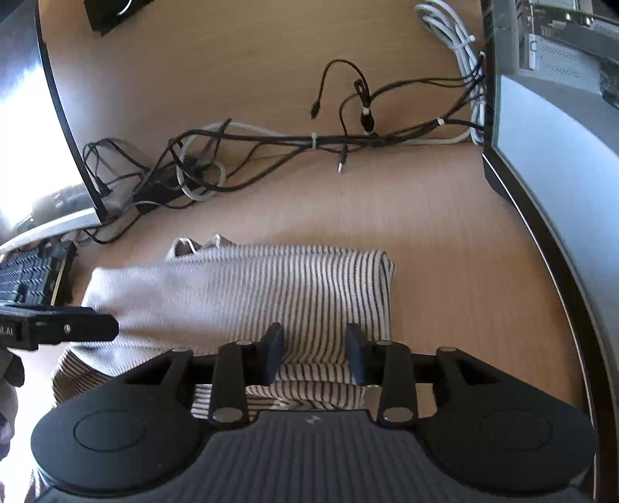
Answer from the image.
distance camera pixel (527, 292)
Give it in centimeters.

17.3 cm.

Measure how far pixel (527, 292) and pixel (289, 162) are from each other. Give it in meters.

0.312 m.

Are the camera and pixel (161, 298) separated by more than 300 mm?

No.

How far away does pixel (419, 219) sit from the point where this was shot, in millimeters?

249 mm.

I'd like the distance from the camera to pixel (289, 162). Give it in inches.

14.3 in.

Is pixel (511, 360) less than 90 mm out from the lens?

No.

